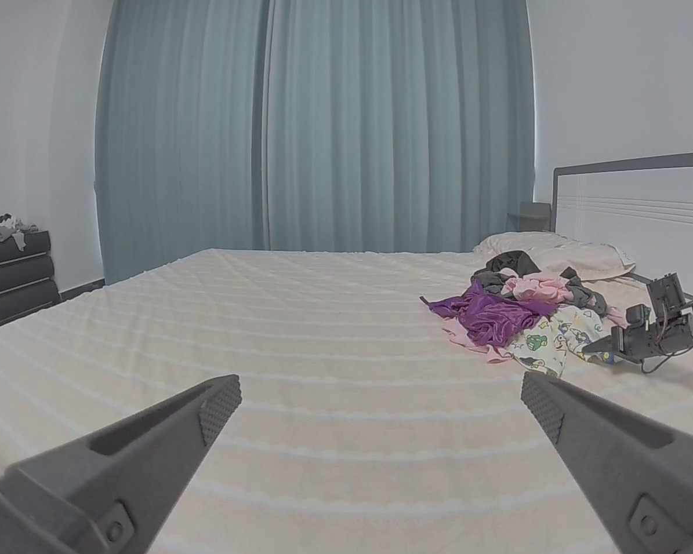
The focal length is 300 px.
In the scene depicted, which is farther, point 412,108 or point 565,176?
point 412,108

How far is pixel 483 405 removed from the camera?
41.4 centimetres

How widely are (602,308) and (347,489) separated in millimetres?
719

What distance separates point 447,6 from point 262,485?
233.4cm

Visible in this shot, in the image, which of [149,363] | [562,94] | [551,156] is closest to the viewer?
[149,363]

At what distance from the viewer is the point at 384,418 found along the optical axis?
0.413 meters

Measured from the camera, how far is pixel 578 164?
114.1 centimetres

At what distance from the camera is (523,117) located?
1.538m

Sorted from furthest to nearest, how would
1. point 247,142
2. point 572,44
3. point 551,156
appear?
1. point 247,142
2. point 551,156
3. point 572,44

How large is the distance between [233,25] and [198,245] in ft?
5.058

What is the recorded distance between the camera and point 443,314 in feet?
2.390

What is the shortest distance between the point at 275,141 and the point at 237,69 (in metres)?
0.582

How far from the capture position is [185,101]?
1741mm

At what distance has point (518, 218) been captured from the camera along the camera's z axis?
1.682 m

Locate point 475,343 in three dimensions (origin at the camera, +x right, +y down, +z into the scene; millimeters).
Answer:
(250, 136, 558)

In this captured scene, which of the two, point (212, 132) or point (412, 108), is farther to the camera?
point (212, 132)

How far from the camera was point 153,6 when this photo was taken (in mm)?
1574

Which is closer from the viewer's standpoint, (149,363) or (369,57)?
(149,363)

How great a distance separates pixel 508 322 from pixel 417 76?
5.371 feet

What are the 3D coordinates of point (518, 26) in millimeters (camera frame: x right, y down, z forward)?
(1105, -1609, 1338)

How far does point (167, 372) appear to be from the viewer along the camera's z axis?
51.4cm

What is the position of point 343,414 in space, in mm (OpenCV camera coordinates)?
(-8, 200, 427)

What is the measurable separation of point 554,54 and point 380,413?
193.6 centimetres
